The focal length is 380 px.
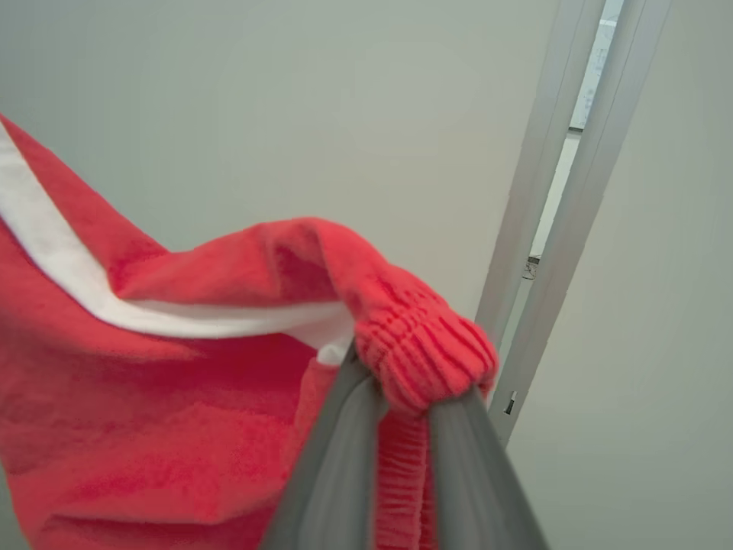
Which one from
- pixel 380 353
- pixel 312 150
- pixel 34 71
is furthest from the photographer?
pixel 34 71

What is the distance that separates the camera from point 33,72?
0.564 meters

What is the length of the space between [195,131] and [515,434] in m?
0.536

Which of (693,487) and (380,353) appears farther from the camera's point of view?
(693,487)

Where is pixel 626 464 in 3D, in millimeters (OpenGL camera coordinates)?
(285, -209, -391)

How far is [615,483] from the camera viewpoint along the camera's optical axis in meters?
0.403

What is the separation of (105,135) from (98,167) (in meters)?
0.054

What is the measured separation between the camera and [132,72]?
0.491 m

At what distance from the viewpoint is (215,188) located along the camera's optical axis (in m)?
0.496

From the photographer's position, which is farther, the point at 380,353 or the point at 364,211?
the point at 364,211

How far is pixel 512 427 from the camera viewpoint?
43.3 cm

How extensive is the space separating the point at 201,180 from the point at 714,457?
66.5 cm

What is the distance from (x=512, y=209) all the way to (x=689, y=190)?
0.158 meters

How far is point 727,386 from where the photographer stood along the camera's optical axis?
1.121 ft

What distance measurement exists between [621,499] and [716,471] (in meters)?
0.101

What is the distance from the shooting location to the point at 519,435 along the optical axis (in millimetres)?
432

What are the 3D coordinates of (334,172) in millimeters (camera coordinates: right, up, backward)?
(-35, 116, -432)

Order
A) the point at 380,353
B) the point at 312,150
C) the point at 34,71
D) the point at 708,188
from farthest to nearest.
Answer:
1. the point at 34,71
2. the point at 312,150
3. the point at 708,188
4. the point at 380,353

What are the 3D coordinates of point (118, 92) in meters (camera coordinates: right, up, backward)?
(-0.328, 0.243, -0.510)

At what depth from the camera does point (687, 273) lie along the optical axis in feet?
1.121

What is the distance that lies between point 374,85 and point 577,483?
1.644ft

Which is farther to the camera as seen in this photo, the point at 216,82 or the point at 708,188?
the point at 216,82

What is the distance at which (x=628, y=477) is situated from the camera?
39.4cm
